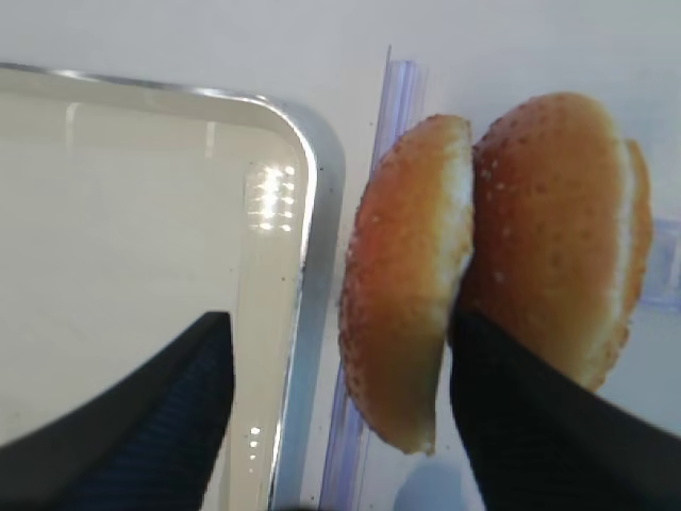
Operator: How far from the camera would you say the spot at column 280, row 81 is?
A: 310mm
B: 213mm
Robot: B
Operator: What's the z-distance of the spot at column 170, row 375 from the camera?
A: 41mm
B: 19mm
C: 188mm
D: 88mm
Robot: D
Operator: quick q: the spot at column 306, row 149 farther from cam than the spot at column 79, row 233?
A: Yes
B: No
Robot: B
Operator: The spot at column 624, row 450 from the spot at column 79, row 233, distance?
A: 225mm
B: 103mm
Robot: A
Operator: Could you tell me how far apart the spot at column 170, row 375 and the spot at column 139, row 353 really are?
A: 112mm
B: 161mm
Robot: B
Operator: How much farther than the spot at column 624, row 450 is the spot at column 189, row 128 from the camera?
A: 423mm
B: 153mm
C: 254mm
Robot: B
